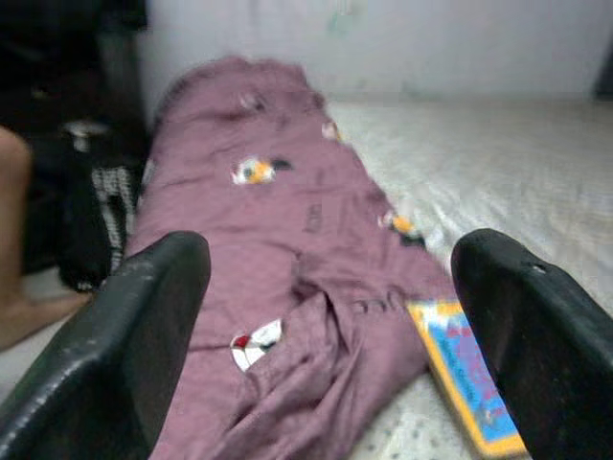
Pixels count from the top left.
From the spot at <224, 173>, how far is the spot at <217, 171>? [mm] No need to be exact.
About 18 mm.
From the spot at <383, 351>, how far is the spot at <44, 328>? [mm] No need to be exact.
About 910 mm.
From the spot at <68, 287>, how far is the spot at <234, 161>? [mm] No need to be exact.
About 621 mm.
